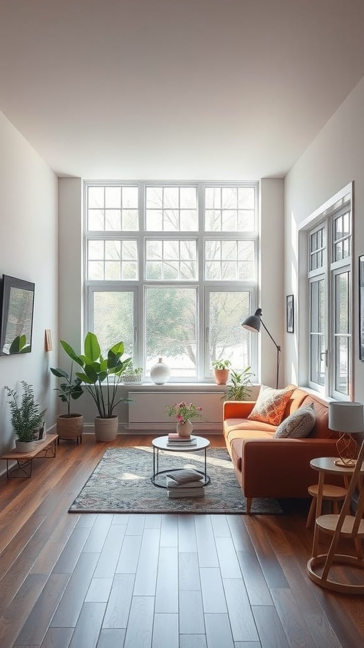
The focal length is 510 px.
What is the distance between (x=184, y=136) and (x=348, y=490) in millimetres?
3956

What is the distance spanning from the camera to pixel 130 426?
6828mm

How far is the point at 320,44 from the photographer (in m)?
3.60

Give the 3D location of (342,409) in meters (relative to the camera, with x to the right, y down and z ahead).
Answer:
(1.00, 0.53, 3.21)

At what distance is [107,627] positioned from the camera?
237cm

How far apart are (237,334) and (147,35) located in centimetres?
432

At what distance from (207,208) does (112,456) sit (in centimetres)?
362

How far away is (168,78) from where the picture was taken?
4137mm

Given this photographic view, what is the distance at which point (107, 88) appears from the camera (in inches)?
169

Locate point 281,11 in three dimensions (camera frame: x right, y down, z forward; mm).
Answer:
(630, -1981, 3251)

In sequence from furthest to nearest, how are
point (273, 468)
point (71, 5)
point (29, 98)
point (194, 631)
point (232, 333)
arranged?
point (232, 333), point (29, 98), point (273, 468), point (71, 5), point (194, 631)

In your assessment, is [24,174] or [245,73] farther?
[24,174]

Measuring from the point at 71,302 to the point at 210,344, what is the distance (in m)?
1.98

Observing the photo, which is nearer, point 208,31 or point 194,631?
point 194,631

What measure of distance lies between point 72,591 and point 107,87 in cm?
373

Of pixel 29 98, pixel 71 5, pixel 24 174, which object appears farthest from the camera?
pixel 24 174

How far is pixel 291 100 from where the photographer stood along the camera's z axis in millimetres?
4499

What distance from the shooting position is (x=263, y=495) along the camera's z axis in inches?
150

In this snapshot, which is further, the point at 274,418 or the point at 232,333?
the point at 232,333

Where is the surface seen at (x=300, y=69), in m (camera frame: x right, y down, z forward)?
(0.91, -1.95, 3.94)

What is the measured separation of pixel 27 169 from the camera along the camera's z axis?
5624 mm

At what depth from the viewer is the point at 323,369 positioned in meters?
5.44

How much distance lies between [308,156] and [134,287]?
2870 mm
